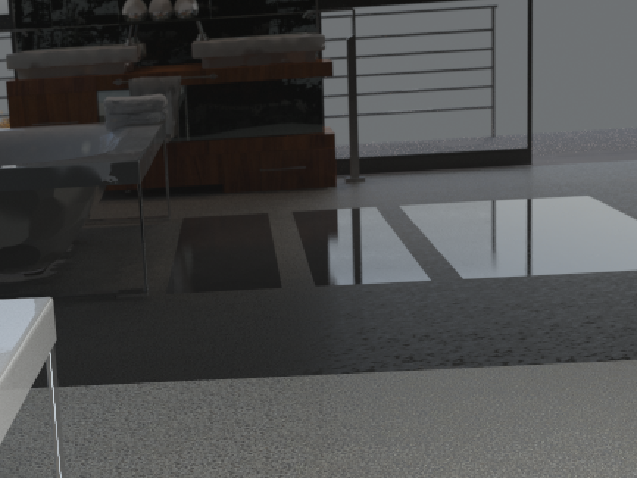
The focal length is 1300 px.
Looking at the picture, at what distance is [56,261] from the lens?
3.55m

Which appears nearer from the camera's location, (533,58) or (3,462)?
(3,462)

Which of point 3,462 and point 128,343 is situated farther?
point 128,343

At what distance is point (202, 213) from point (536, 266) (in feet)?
3.02

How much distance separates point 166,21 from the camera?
11.4 ft

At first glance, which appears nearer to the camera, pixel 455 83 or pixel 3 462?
pixel 3 462

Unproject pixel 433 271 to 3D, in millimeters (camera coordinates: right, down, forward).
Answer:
(310, 91, 3627)

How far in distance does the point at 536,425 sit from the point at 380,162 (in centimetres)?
85

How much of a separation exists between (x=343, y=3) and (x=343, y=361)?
965 mm

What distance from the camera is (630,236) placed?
3646 mm

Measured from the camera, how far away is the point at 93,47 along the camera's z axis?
347 cm

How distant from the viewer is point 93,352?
3602 mm

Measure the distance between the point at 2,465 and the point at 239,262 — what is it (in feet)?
3.06

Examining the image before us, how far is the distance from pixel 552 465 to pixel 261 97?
1.26 m

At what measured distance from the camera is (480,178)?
3.59 m

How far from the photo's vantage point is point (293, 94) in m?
3.52

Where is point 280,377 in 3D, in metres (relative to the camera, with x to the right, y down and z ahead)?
(-0.11, 0.39, 3.64)

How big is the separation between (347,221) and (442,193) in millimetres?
261

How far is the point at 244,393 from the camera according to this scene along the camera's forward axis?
11.5ft

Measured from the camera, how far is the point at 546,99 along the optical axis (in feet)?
11.7

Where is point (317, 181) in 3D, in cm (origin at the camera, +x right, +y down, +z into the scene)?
(-1, -15, 356)
